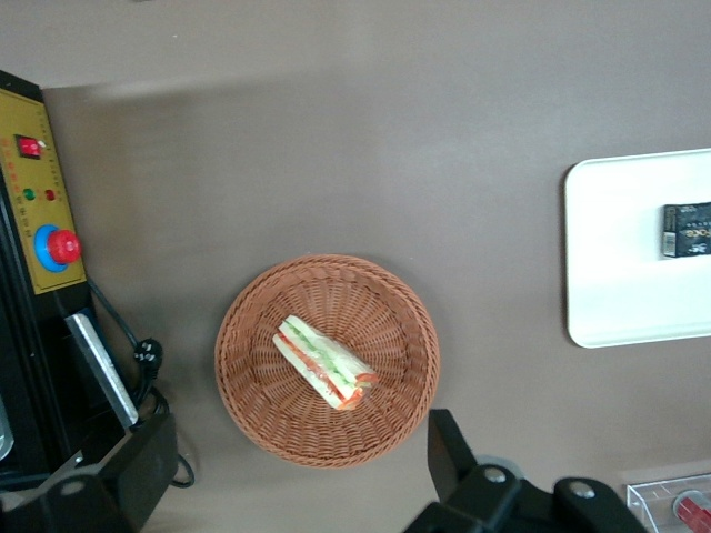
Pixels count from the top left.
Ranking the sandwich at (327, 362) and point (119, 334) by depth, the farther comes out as point (119, 334).
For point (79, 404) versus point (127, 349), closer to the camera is point (79, 404).
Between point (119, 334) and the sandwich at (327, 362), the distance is 31.3 cm.
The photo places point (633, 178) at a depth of 59.3 cm.
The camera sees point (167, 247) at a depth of 59.1 cm.
